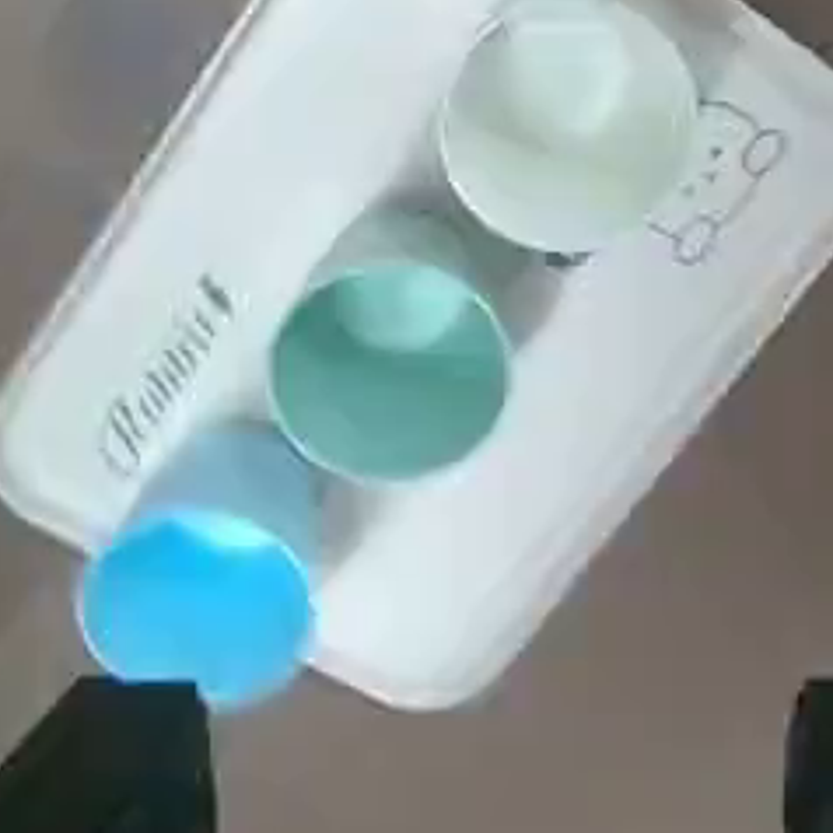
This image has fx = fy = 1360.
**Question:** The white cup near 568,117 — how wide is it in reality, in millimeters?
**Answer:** 76 millimeters

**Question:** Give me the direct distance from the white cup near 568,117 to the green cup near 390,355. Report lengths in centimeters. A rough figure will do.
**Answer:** 11 centimeters

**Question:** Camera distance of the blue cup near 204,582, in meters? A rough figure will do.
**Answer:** 0.46 meters

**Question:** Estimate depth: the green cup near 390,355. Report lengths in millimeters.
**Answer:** 487 millimeters

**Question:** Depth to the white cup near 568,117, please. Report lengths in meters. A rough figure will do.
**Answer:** 0.44 meters

